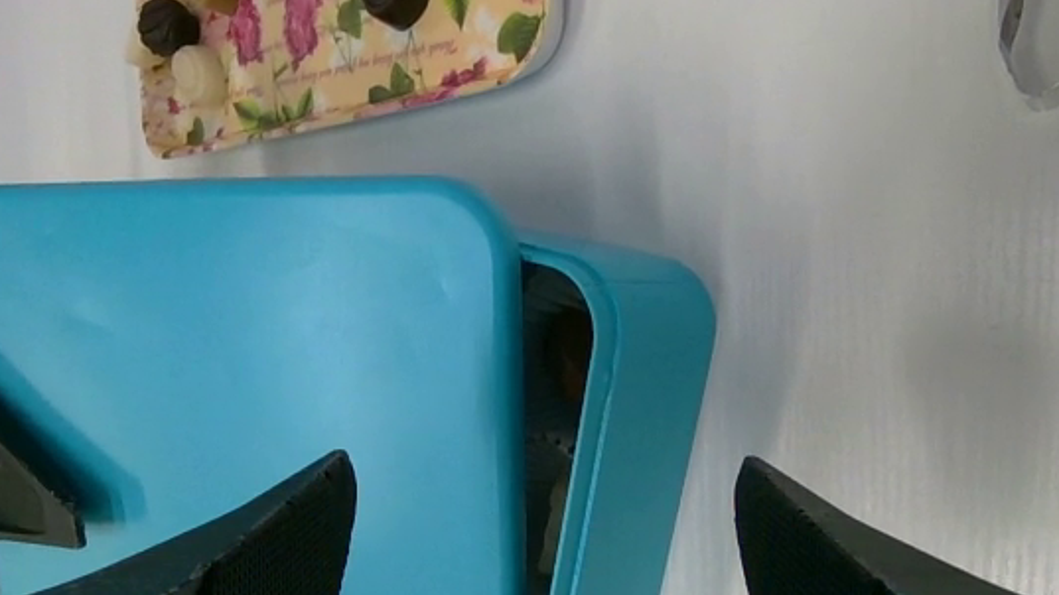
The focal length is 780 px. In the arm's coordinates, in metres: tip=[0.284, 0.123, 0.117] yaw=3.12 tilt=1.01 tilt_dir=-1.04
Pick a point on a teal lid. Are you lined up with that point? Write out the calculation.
Teal lid: pixel (196, 337)
Where the gripper would land if lowered vertically: (770, 431)
Gap right in the image ≈ -0.119 m
Gap up in the image ≈ 0.026 m
Image right, in the arm's axes = (cos(yaw), sin(yaw)) = (cos(3.12), sin(3.12)) = (-1.000, 0.022)
Image up, in the arm's axes = (-sin(yaw), cos(yaw)) = (-0.022, -1.000)
Move = gap right * image right + gap up * image up = -0.119 * (-1.000, 0.022) + 0.026 * (-0.022, -1.000) = (0.118, -0.029) m
New position = tip + move = (0.284, 0.123) + (0.118, -0.029) = (0.402, 0.094) m
Distance to move = sqrt(0.118^2 + (-0.029)^2) = 0.122 m
Lined up (within 0.02 m)? 0.122 >= 0.02, so no
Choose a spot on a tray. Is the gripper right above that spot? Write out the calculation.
Tray: pixel (310, 62)
Where the gripper would land if lowered vertically: (770, 431)
Gap right in the image ≈ -0.217 m
Gap up in the image ≈ 0.150 m
Image right, in the arm's axes = (cos(yaw), sin(yaw)) = (cos(3.12), sin(3.12)) = (-1.000, 0.022)
Image up, in the arm's axes = (-sin(yaw), cos(yaw)) = (-0.022, -1.000)
Move = gap right * image right + gap up * image up = -0.217 * (-1.000, 0.022) + 0.150 * (-0.022, -1.000) = (0.214, -0.155) m
New position = tip + move = (0.284, 0.123) + (0.214, -0.155) = (0.498, -0.032) m
Distance to move = sqrt(0.214^2 + (-0.155)^2) = 0.264 m
Lined up (within 0.02 m)? 0.264 >= 0.02, so no
